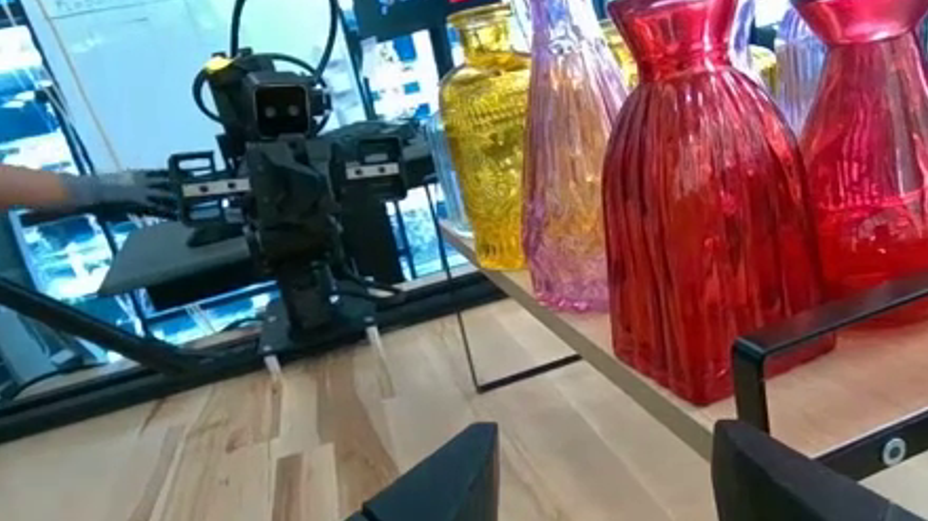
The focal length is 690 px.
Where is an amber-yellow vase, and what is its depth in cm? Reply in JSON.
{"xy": [481, 95], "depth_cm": 34.4}
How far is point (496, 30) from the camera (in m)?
0.346
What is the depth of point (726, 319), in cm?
19.0
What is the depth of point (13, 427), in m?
0.671
